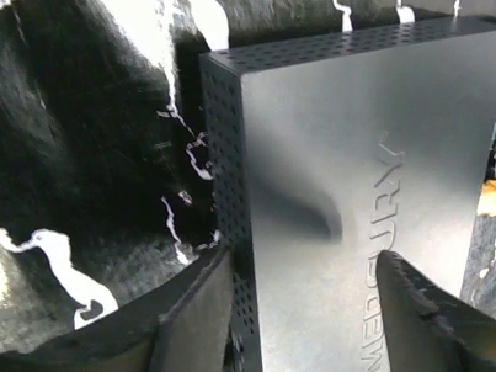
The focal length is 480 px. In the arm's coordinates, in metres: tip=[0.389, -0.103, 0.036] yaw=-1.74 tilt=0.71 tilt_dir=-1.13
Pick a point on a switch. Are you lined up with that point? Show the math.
Switch: pixel (361, 221)
Where the gripper would land if it went straight down: (307, 262)
Offset right in the image ≈ 0.019 m
Offset up in the image ≈ 0.010 m
Image right, in the arm's axes = (cos(yaw), sin(yaw)) = (cos(-1.74), sin(-1.74)) = (-0.168, -0.986)
Image up, in the arm's axes = (-sin(yaw), cos(yaw)) = (0.986, -0.168)
Move = offset right × image right + offset up × image up = 0.019 × (-0.168, -0.986) + 0.010 × (0.986, -0.168) = (0.007, -0.020) m
Goal = tip + move = (0.389, -0.103) + (0.007, -0.020) = (0.396, -0.123) m
Length of the move = √(0.007² + (-0.020)²) = 0.021 m
Lined up (within 0.02 m)? 0.021 ≥ 0.02, so no
